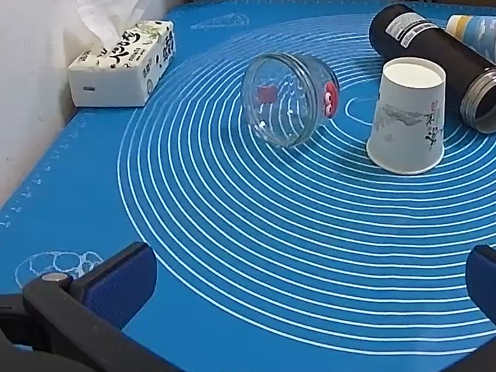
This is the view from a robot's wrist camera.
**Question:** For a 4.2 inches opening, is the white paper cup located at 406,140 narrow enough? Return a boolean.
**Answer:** true

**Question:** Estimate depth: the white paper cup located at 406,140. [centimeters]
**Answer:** 37.6 centimeters

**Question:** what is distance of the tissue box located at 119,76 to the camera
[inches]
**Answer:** 18.3 inches

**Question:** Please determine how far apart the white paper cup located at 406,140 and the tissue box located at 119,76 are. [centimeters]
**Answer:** 29.8 centimeters

